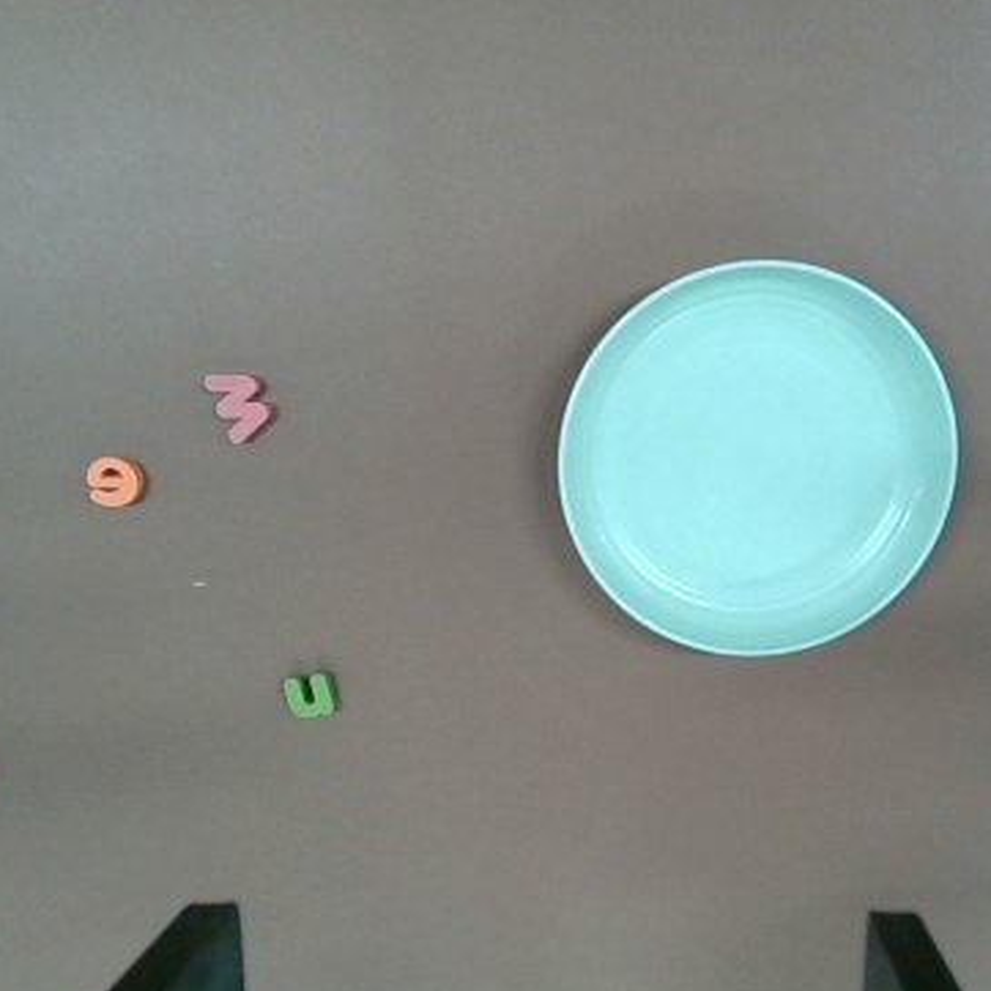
After going 20 cm forward, am I still short of the blue plate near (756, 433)?
[A] No
[B] Yes
Answer: B
teleop check: sideways distance from claw to the blue plate?
[A] left: 7.7 cm
[B] right: 7.7 cm
Answer: B
Report the blue plate's offset above or below the gripper's aim line in the tool frame.
[A] up: 7.4 cm
[B] down: 7.4 cm
Answer: A
